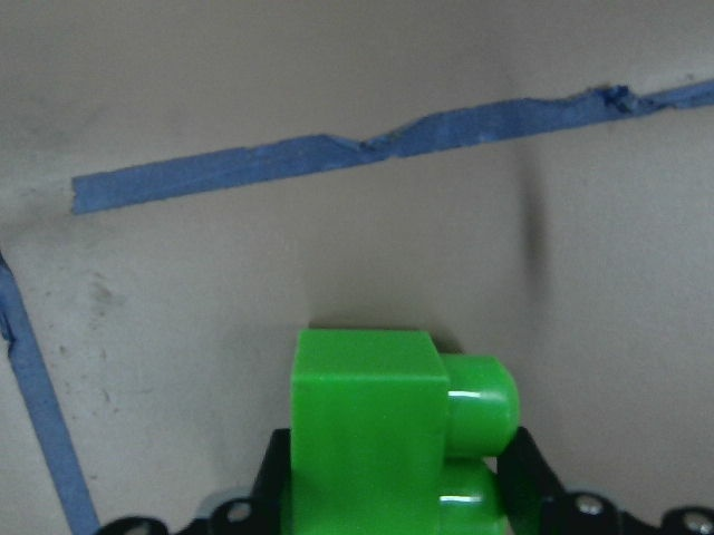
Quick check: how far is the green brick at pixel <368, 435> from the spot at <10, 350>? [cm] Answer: ~11.4 centimeters
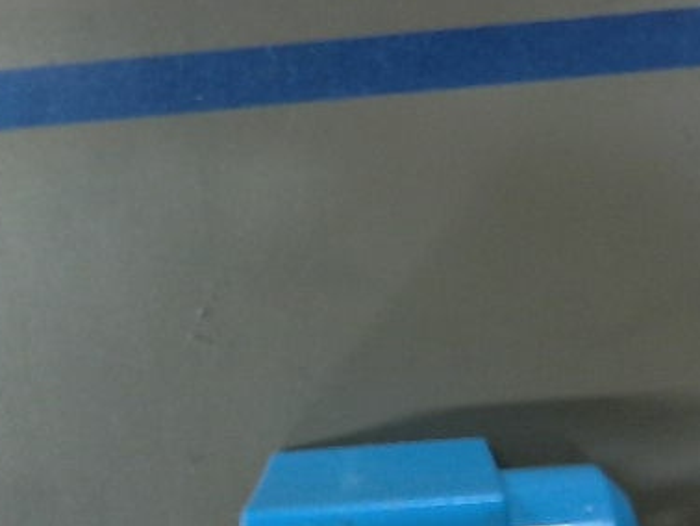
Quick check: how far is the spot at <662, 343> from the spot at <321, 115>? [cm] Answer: ~7.1 centimeters
